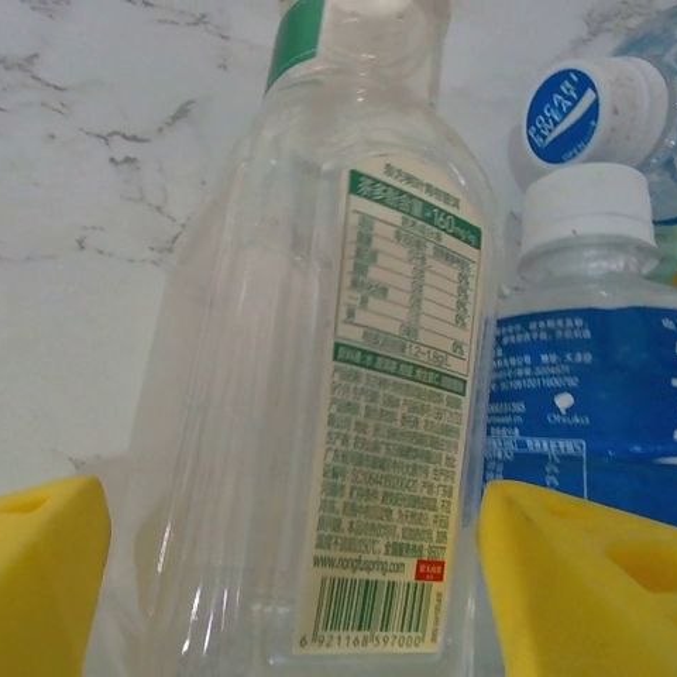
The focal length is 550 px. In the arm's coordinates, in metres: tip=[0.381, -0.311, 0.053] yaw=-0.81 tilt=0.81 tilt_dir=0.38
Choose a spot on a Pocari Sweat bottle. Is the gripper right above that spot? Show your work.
Pocari Sweat bottle: pixel (621, 105)
Spot straight below the gripper: (292, 508)
Gap right in the picture ≈ 0.085 m
Gap up in the picture ≈ 0.096 m
Picture right, in the arm's axes = (cos(yaw), sin(yaw)) = (cos(-0.81), sin(-0.81)) = (0.689, -0.724)
Picture up, in the arm's axes = (-sin(yaw), cos(yaw)) = (0.724, 0.689)
Move = gap right × picture right + gap up × picture up = 0.085 × (0.689, -0.724) + 0.096 × (0.724, 0.689) = (0.128, 0.005) m
Goal = tip + move = (0.381, -0.311) + (0.128, 0.005) = (0.509, -0.306) m
Length of the move = √(0.128² + 0.005²) = 0.128 m
Lined up (within 0.02 m)? 0.128 ≥ 0.02, so no
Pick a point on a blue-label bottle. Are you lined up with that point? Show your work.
Blue-label bottle: pixel (608, 408)
Spot straight below the gripper: (292, 508)
Gap right in the picture ≈ 0.058 m
Gap up in the picture ≈ 0.018 m
Picture right, in the arm's axes = (cos(yaw), sin(yaw)) = (cos(-0.81), sin(-0.81)) = (0.689, -0.724)
Picture up, in the arm's axes = (-sin(yaw), cos(yaw)) = (0.724, 0.689)
Move = gap right × picture right + gap up × picture up = 0.058 × (0.689, -0.724) + 0.018 × (0.724, 0.689) = (0.053, -0.030) m
Goal = tip + move = (0.381, -0.311) + (0.053, -0.030) = (0.434, -0.341) m
Length of the move = √(0.053² + (-0.030)²) = 0.061 m
Lined up (within 0.02 m)? 0.061 ≥ 0.02, so no
